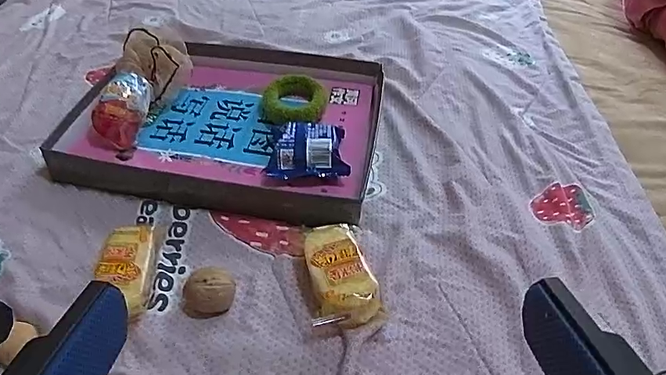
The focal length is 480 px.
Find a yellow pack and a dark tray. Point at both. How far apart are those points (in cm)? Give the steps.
Yellow pack: at (341, 275), depth: about 30.4 cm
Dark tray: at (208, 195), depth: about 38.4 cm
Offset in the image plane: about 11.5 cm
Depth offset = 38.4 - 30.4 = 8.0 cm
Distance = sqrt(offset in the image plane^2 + depth offset^2) = sqrt(11.5^2 + 8.0^2) = 14.0 cm
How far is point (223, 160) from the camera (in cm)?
43.8
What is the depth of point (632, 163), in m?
0.470
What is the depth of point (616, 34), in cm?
78.8
